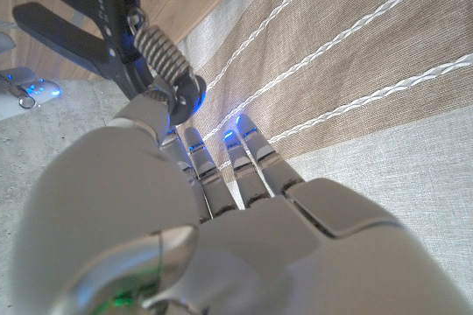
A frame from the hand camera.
Q1. Width of the coil spring at x=154, y=45 please. Use a full sentence.
A1. The real-world width of the coil spring at x=154, y=45 is close to 1.5 cm.

